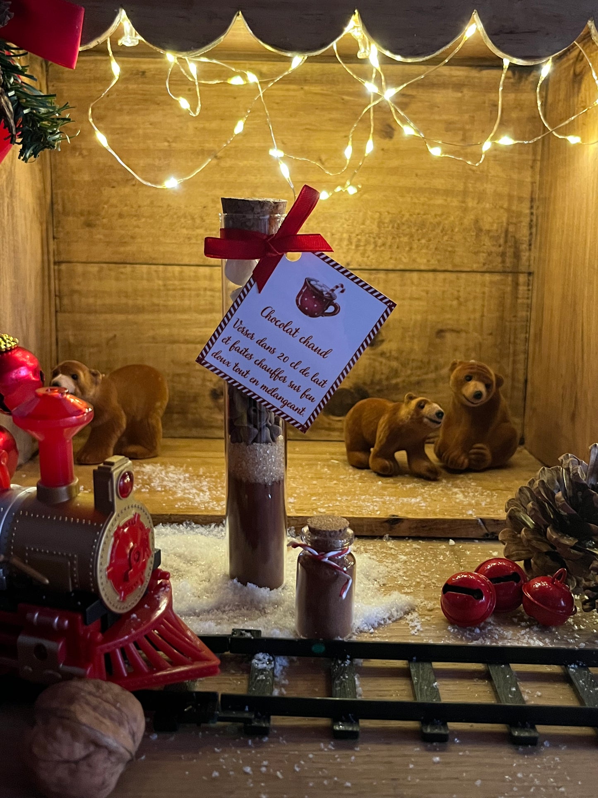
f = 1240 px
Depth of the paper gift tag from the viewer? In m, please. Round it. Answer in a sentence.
I'd estimate 0.49 m.
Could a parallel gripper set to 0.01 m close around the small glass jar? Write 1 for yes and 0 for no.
0
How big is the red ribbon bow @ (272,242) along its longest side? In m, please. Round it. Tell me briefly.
around 0.05 m
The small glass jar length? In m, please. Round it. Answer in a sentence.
That's around 0.05 m.
